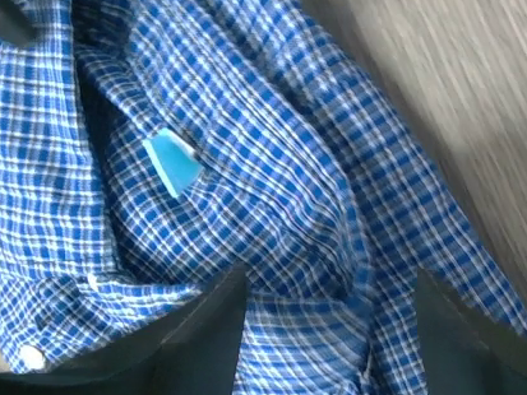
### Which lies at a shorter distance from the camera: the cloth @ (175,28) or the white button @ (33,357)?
the cloth

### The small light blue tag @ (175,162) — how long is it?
2.0 centimetres or so.

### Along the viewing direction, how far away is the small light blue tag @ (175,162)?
It's about 17.3 centimetres away.

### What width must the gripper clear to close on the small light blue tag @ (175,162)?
roughly 1.4 centimetres

